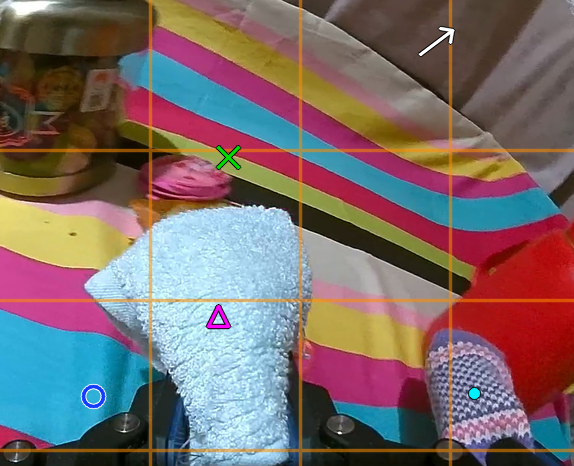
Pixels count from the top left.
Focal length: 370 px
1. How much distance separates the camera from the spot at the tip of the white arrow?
459 millimeters
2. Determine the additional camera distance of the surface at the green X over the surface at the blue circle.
232 millimeters
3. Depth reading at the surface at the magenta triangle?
93 millimeters
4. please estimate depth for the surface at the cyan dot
156 millimeters
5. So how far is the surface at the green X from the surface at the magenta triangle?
309 millimeters
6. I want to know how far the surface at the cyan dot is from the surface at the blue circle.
193 millimeters
